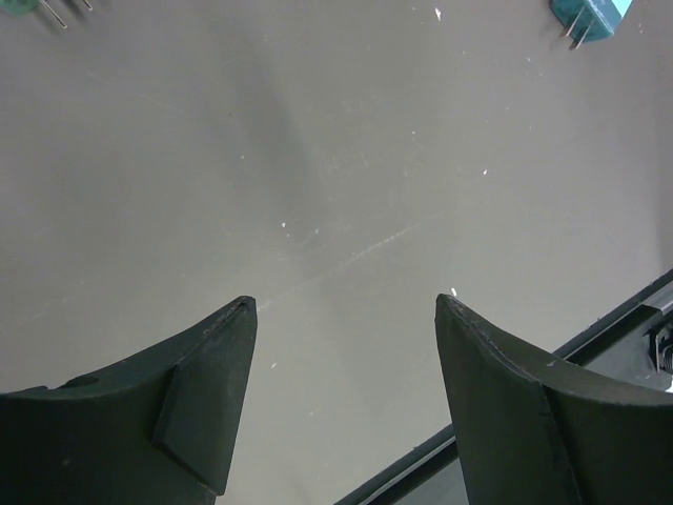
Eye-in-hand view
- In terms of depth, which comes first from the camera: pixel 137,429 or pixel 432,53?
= pixel 137,429
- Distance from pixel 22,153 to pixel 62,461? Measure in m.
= 0.187
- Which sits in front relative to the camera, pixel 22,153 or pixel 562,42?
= pixel 22,153
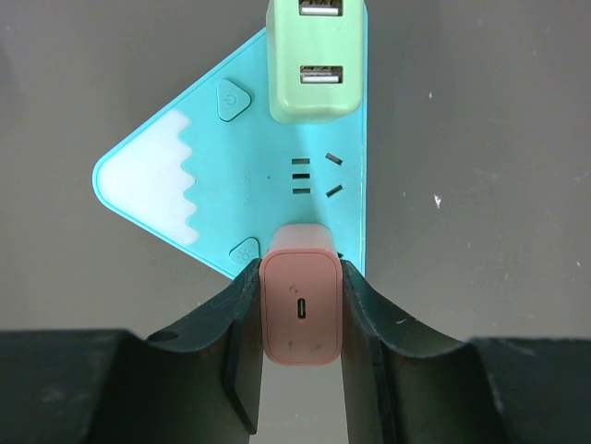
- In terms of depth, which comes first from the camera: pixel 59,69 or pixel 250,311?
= pixel 250,311
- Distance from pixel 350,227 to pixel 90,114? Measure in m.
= 0.151
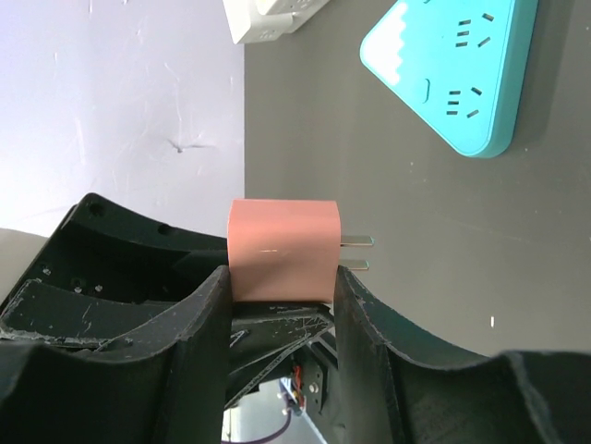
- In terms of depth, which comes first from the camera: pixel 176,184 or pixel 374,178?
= pixel 374,178
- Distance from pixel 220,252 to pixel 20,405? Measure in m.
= 0.135
